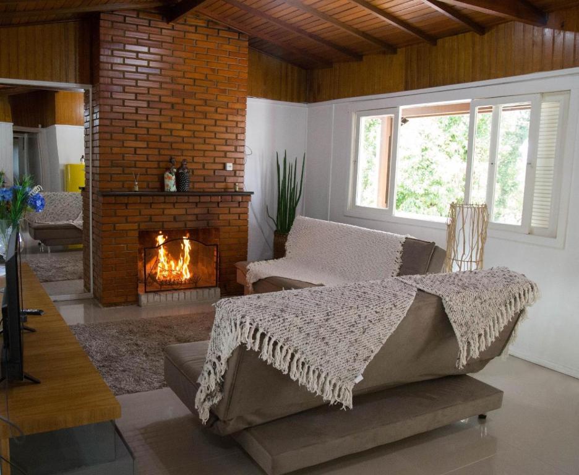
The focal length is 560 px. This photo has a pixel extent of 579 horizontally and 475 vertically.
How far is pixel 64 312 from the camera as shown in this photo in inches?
202

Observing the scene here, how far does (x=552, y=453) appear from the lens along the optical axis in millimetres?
2818

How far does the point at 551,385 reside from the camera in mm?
3762

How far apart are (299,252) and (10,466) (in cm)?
391

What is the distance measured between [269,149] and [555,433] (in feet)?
14.1

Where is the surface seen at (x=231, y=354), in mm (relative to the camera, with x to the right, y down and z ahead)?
(-230, 461, 2195)

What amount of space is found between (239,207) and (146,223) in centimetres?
101

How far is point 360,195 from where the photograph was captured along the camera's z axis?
6031mm

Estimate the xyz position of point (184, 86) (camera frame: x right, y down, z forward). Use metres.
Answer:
(-1.02, -1.48, 5.44)

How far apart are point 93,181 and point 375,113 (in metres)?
2.88

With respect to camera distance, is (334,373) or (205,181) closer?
(334,373)

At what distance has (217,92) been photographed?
221 inches

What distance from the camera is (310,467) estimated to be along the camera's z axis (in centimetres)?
258

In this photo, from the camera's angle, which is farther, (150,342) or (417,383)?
(150,342)

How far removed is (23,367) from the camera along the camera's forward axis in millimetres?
2094

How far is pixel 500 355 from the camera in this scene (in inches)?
124

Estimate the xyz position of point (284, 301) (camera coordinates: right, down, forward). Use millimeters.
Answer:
(-22, 266, 2320)

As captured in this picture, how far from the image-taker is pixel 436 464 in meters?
2.65

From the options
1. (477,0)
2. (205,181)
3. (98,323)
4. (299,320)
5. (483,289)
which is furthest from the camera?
(205,181)

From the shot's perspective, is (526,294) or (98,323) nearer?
(526,294)

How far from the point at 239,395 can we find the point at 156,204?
3.45 m

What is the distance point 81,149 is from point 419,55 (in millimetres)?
3348

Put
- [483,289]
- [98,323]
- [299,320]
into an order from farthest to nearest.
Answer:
[98,323] > [483,289] > [299,320]
